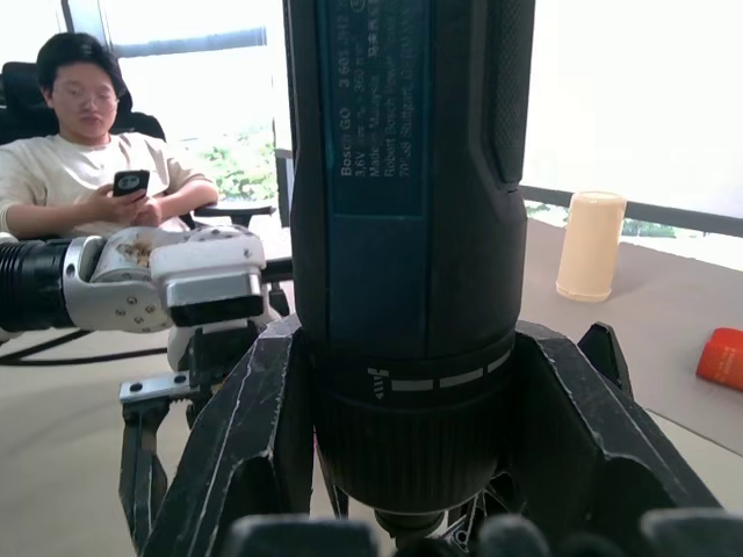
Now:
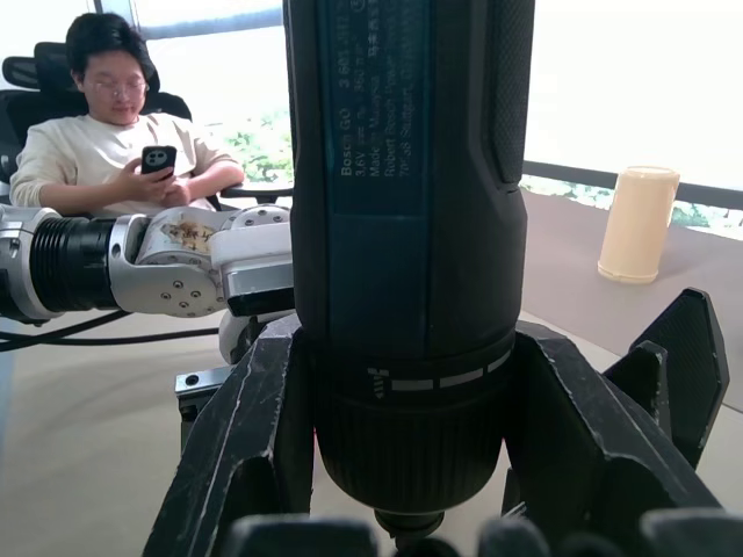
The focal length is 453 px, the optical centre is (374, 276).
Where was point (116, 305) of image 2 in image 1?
[72, 324]
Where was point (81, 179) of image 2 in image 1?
[51, 199]
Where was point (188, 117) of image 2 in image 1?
[162, 137]
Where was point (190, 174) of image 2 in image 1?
[163, 194]
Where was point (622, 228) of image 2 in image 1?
[576, 248]
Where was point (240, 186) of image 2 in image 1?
[215, 205]
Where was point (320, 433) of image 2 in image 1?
on the gripper
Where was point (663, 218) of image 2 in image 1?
[613, 239]
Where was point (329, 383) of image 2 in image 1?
on the gripper
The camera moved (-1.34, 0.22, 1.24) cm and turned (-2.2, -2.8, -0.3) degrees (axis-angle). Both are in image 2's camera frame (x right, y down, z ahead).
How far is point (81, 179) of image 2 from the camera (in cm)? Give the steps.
Match in image 1: (51, 199)
Lens distortion: too large to triangulate
Estimated depth ~ 108.8 cm
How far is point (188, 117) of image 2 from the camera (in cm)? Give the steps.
Match in image 1: (162, 137)
Lens distortion: small
Corrected for the turn = (162, 137) rotated by (2.2, 2.8, 0.3) degrees = (187, 120)
Parallax in y = 120 - 117 = 3 px, too small to triangulate
Estimated depth ~ 137.4 cm
